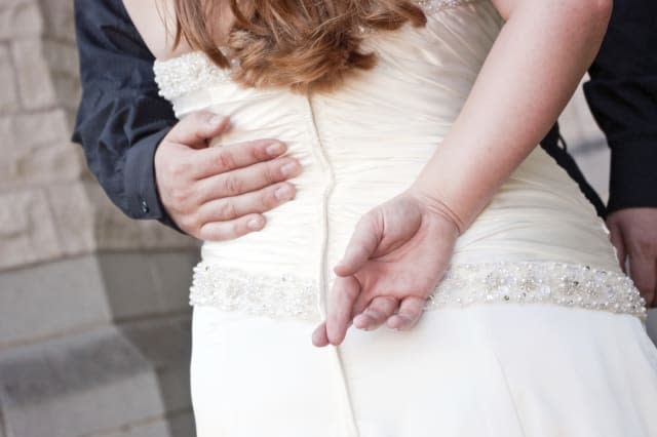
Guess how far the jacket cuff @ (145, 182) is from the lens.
The distance between the lens and the jacket cuff @ (145, 182) is 1.52 metres.
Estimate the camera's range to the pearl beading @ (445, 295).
Judging by eye, the pearl beading @ (445, 295) is 1.18 metres from the camera.
